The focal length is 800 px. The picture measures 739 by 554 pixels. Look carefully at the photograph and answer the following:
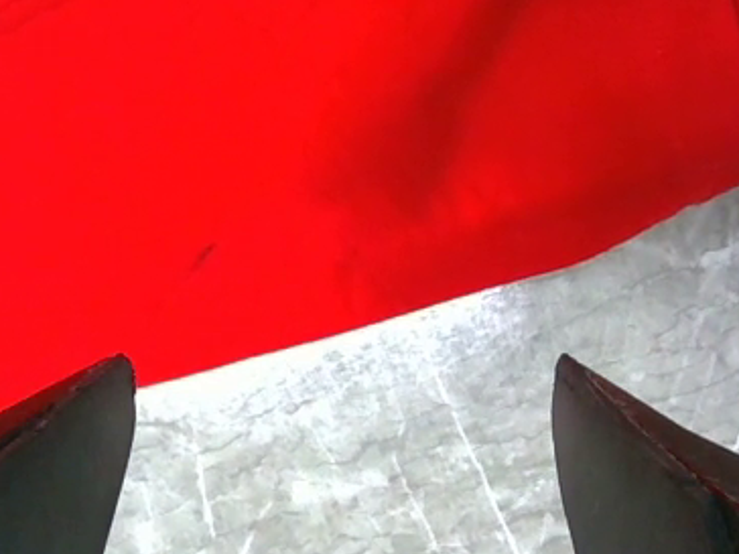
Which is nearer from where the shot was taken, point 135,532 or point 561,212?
point 561,212

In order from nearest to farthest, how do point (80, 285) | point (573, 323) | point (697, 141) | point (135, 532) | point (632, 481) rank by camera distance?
point (632, 481)
point (697, 141)
point (573, 323)
point (80, 285)
point (135, 532)

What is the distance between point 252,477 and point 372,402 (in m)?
0.051

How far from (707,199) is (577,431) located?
77mm

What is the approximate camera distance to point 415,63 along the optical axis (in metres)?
0.185

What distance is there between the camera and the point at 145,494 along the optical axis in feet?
0.864

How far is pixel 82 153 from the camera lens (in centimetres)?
22.1

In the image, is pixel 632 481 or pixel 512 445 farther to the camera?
pixel 512 445

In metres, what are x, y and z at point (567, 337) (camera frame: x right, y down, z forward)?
(0.049, 0.015, 0.200)

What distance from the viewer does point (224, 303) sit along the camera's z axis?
22.5cm

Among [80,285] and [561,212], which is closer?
[561,212]

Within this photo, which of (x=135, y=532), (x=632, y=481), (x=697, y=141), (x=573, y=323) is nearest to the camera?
(x=632, y=481)

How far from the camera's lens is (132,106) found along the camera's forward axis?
0.211 m

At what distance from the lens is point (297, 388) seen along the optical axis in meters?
0.230

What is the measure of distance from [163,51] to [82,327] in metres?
0.090

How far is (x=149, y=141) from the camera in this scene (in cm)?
21.3

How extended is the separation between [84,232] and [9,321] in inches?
1.81

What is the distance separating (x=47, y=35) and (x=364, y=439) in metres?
0.140

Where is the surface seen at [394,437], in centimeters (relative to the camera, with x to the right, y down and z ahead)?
(0.7, 4.5, 22.6)

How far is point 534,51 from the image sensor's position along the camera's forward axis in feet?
0.580

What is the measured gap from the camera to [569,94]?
178mm

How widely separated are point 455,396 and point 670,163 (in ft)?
0.268

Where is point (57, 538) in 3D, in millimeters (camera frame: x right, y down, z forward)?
(-44, 37, 112)
